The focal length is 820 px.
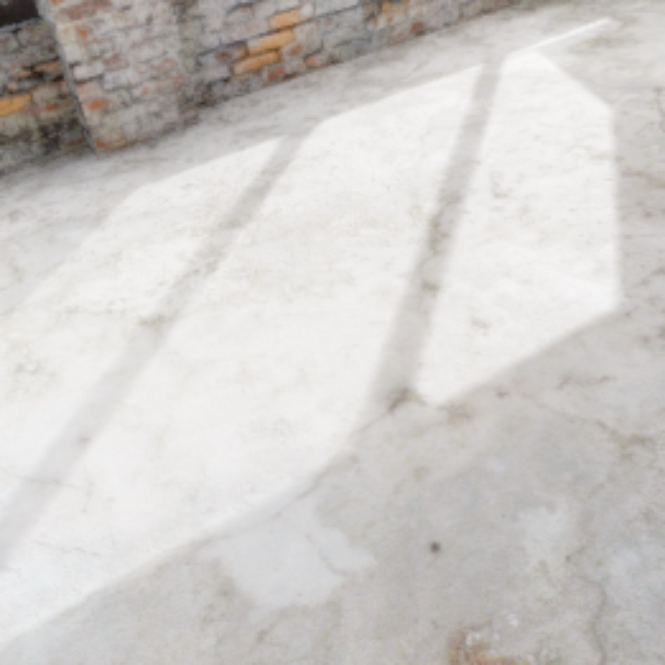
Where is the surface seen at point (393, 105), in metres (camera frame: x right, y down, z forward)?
(0.33, -1.22, 4.28)

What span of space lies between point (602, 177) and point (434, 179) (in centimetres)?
69

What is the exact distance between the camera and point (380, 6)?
4.98 m

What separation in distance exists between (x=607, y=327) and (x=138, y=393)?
1.46 m

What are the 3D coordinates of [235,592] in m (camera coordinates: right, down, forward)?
(-0.22, 0.59, 1.91)

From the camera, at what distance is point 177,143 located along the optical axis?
169 inches

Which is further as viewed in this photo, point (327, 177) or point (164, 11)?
point (164, 11)

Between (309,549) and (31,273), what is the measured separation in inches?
76.7

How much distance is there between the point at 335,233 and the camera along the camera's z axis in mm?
3228

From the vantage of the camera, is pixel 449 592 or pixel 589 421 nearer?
pixel 449 592

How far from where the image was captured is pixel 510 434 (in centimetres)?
218

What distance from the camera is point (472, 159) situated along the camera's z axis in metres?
3.59

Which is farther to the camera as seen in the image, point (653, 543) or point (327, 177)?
point (327, 177)

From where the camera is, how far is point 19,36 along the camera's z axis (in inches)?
158

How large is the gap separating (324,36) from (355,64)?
0.25m

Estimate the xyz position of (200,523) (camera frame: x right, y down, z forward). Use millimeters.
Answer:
(-332, 474, 2097)

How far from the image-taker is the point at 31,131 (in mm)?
4253

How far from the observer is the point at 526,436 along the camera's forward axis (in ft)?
7.10

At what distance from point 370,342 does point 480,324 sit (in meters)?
0.35

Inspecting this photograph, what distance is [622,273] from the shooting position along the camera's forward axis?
8.85 ft

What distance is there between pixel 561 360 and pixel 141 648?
1.36 metres

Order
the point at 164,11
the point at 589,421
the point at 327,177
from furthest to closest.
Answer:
the point at 164,11 → the point at 327,177 → the point at 589,421

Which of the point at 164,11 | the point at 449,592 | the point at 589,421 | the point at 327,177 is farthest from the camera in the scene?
the point at 164,11
